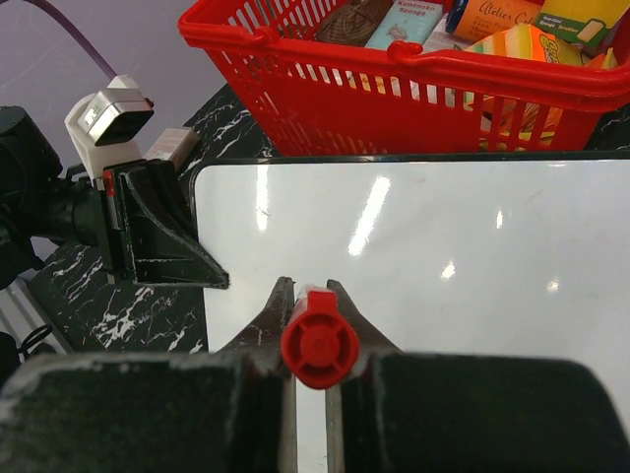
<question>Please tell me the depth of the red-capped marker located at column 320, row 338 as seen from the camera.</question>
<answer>0.069 meters</answer>
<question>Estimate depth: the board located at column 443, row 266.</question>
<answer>0.267 meters</answer>
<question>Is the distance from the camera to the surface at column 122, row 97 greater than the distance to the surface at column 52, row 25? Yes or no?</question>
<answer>no</answer>
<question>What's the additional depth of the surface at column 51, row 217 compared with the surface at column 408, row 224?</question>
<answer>0.059 meters</answer>
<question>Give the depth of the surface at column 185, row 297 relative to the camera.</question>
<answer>0.531 meters</answer>
